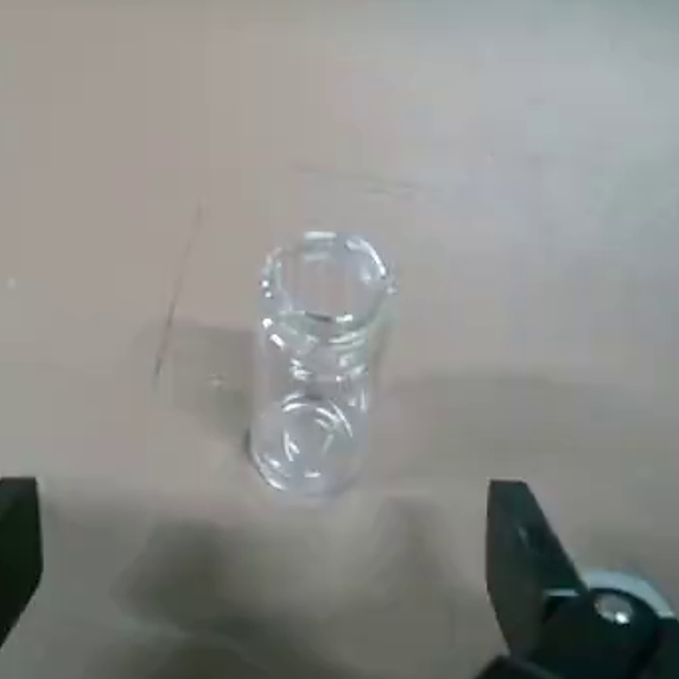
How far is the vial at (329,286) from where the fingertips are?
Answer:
approximately 4.7 cm
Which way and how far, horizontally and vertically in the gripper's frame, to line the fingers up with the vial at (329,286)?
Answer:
1.3 cm to the right / 3.8 cm up
